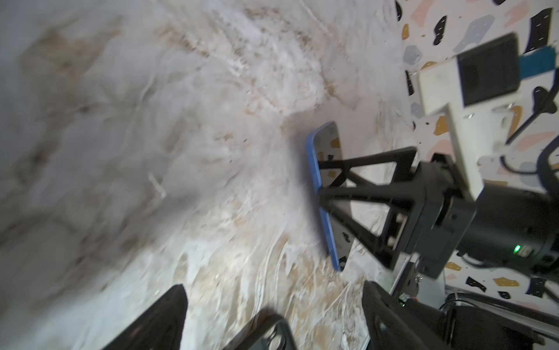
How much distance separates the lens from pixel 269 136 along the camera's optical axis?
18.4 cm

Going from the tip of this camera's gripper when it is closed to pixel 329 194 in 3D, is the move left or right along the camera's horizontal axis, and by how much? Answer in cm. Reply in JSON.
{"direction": "right", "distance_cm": 4.9}

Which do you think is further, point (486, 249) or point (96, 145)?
point (486, 249)

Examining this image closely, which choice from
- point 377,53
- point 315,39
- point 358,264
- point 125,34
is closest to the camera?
point 125,34

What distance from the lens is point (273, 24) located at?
7.40 inches

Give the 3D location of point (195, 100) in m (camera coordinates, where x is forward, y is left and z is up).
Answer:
(0.143, 0.058, 0.056)

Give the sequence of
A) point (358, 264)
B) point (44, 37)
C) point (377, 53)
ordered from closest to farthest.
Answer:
point (44, 37) → point (358, 264) → point (377, 53)

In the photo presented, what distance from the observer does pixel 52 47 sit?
0.328ft

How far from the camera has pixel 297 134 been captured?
0.207 metres

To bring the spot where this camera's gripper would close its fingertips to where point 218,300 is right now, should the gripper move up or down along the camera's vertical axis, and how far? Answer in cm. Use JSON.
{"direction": "down", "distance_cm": 3.4}

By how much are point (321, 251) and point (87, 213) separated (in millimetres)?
208

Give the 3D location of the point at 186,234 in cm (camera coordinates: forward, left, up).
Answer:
(13.8, 6.3, -3.3)

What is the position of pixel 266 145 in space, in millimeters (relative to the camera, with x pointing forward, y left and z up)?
(181, 9, 32)

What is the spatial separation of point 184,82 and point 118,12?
0.045 m

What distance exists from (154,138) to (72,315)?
99 millimetres

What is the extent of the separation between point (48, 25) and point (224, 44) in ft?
0.322

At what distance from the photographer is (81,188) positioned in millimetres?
106

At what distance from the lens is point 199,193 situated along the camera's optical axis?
144mm

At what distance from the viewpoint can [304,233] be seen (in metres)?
0.212

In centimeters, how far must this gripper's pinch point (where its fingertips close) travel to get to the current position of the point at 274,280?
9.9

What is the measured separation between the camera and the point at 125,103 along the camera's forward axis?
4.64 inches

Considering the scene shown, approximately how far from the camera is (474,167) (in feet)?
0.431

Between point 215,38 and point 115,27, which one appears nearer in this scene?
point 115,27

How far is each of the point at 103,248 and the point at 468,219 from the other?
0.713 ft

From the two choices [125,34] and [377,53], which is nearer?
[125,34]

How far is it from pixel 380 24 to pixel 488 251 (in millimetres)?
349

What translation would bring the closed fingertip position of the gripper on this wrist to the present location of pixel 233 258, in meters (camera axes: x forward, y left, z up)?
(0.067, 0.033, -0.007)
